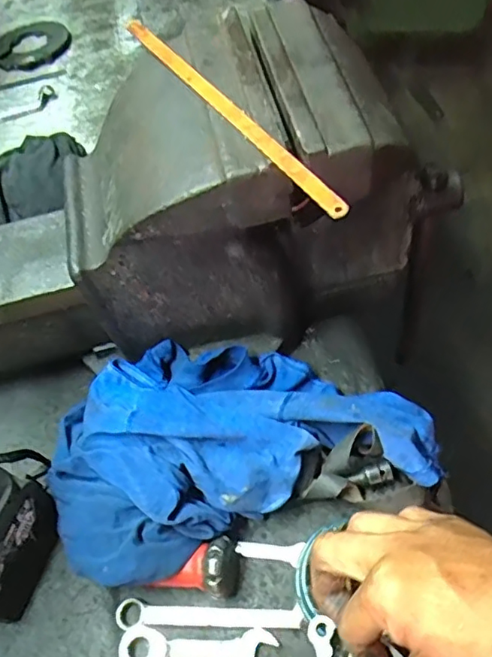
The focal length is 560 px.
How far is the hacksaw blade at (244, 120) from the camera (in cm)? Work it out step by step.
Edges: (131, 19), (345, 216)
Real size ≈ 21.3 cm
Apparent size = sqrt((345 - 131)^2 + (216 - 19)^2) = 291 px
Distance from the camera = focal length * real size / apparent size = 560 * 21.3 / 291 = 41.0 cm
